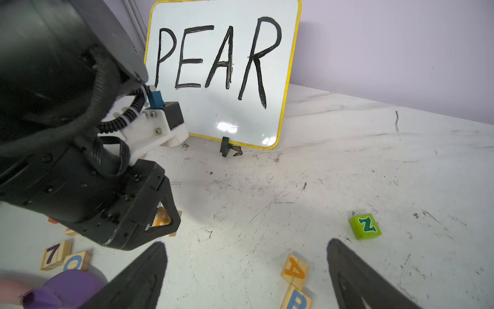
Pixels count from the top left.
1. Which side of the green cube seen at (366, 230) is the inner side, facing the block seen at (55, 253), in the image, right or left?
left
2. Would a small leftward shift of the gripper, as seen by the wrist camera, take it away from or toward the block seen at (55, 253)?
toward
